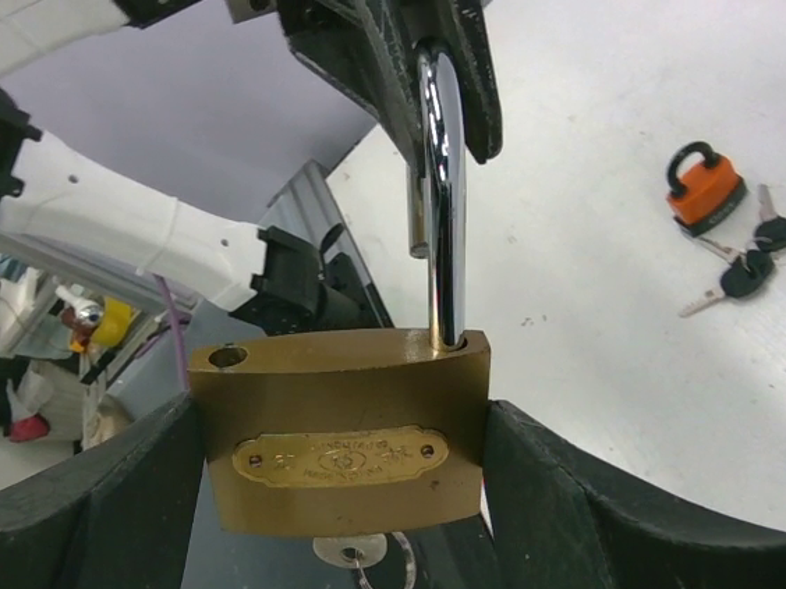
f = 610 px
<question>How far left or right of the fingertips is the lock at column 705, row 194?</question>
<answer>right by 9.1 in</answer>
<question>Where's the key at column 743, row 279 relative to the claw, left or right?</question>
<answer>right</answer>
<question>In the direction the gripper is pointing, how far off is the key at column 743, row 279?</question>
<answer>7.4 in</answer>
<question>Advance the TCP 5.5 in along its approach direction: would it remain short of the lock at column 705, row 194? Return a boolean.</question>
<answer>true</answer>
